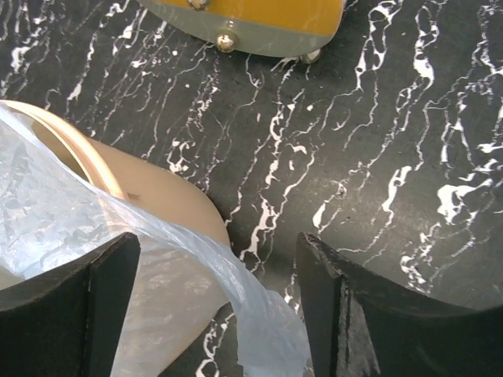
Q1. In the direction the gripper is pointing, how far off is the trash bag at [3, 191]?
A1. 4.3 cm in the pointing direction.

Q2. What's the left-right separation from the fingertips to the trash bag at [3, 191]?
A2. Estimate: 11.5 cm to the left.

